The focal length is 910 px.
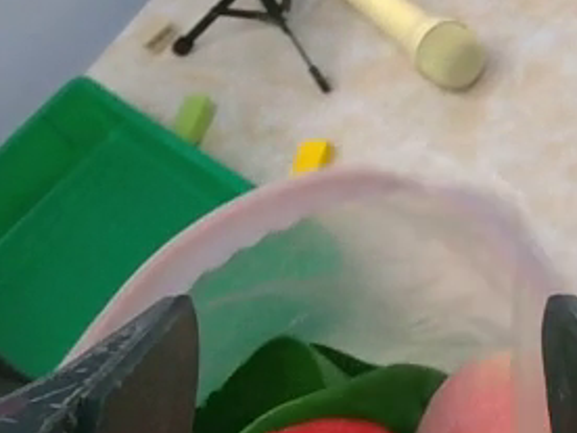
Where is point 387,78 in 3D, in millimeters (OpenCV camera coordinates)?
(81, -110, 717)

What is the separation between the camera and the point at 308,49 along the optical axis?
0.79m

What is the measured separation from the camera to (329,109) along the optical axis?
28.64 inches

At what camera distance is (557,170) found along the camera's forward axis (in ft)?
1.92

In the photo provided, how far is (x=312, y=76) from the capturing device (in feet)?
2.44

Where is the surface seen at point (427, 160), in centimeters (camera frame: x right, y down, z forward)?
(10.2, -4.1, 64.7)

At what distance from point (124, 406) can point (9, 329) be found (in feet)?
2.19

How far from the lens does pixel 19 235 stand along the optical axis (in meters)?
0.81

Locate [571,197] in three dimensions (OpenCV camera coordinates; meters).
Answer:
(0.184, -0.012, 0.568)

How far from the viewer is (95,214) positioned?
2.567ft

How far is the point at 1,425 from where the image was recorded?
9.5cm

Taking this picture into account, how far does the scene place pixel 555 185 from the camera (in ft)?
1.90

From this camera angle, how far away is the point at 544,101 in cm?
62.6
